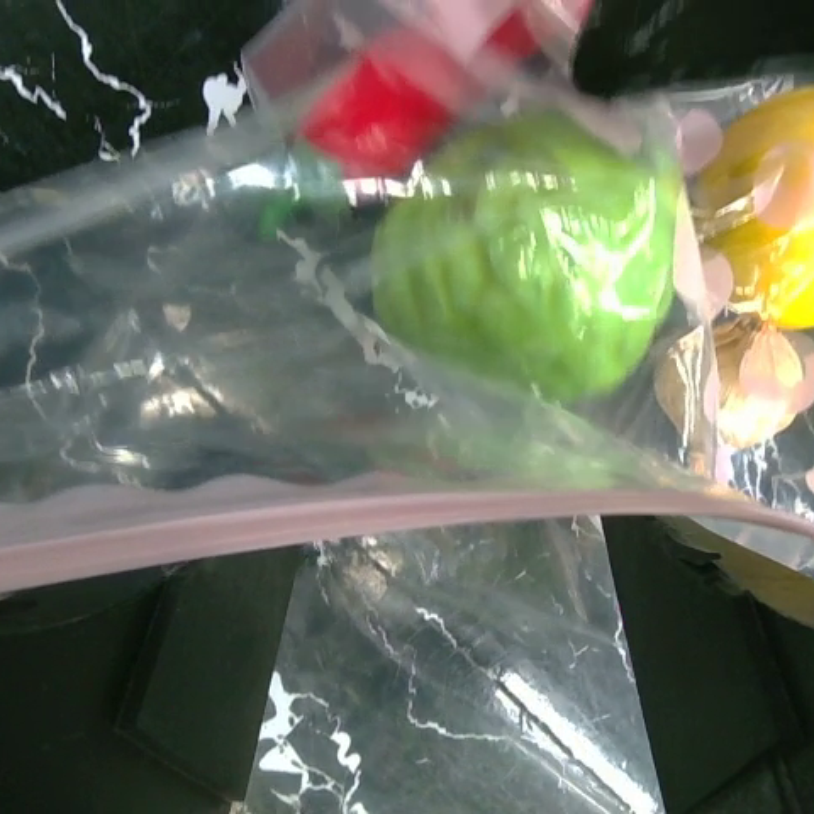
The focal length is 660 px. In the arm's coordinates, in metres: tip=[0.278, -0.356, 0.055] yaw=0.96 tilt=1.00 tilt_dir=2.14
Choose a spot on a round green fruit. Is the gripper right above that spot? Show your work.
Round green fruit: at (521, 270)
Spot straight below the gripper: (375, 484)
Error right in the image ≈ 0.016 m
Error up in the image ≈ 0.053 m
Image right, in the arm's axes = (cos(yaw), sin(yaw)) = (cos(0.96), sin(0.96)) = (0.574, 0.819)
Image up, in the arm's axes = (-sin(yaw), cos(yaw)) = (-0.819, 0.574)
Move = error right × image right + error up × image up = 0.016 × (0.574, 0.819) + 0.053 × (-0.819, 0.574) = (-0.034, 0.044) m
New position = tip + move = (0.278, -0.356) + (-0.034, 0.044) = (0.244, -0.312) m
Length of the move = √((-0.034)² + 0.044²) = 0.056 m
Lined up (within 0.02 m)? 0.056 ≥ 0.02, so no
